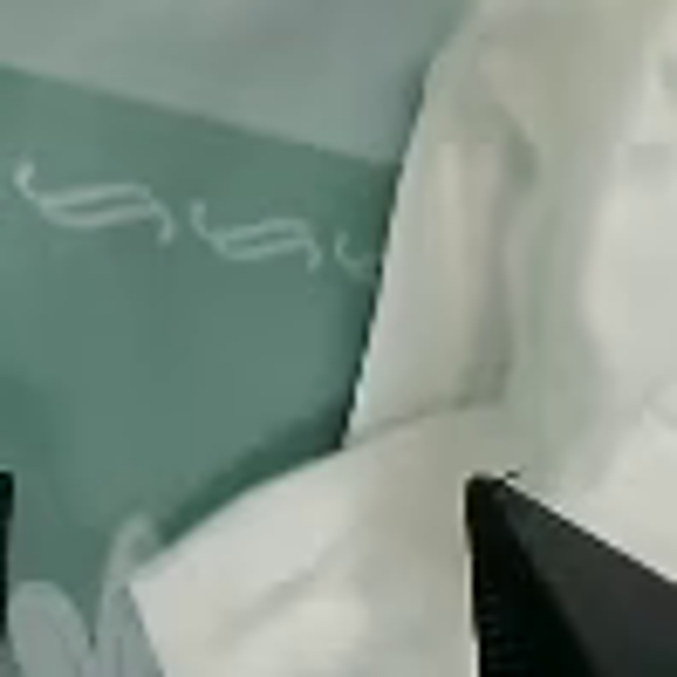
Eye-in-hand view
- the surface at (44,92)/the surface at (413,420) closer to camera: The surface at (44,92).
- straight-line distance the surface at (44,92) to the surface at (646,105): 0.14 metres.
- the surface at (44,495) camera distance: 0.28 metres.
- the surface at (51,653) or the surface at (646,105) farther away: The surface at (646,105).
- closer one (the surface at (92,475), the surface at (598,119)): The surface at (92,475).
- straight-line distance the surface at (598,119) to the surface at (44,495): 0.14 metres.
